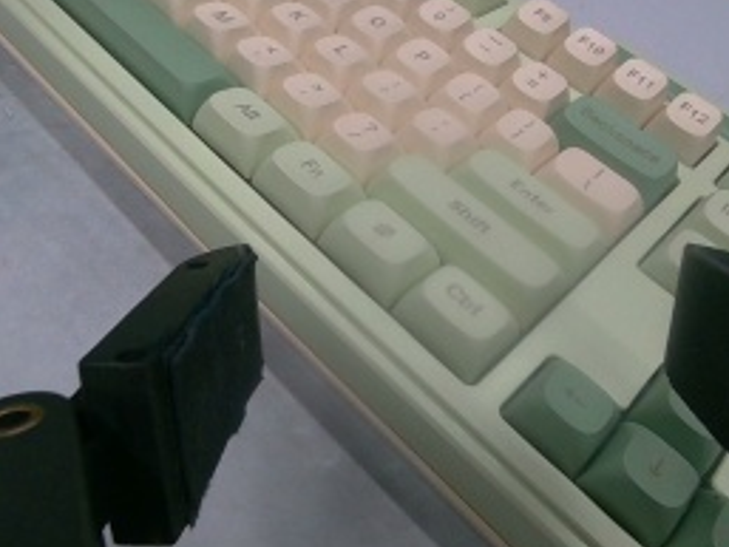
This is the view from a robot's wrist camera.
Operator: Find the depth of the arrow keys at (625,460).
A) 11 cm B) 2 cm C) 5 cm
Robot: A
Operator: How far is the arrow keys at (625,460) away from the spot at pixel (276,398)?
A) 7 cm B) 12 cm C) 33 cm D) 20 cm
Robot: A
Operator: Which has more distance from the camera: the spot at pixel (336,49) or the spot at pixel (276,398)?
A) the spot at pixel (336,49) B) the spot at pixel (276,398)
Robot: A
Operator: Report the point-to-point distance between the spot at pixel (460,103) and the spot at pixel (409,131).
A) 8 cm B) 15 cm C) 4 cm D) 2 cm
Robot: D
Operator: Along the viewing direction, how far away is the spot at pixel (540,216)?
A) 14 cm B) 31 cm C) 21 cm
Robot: A
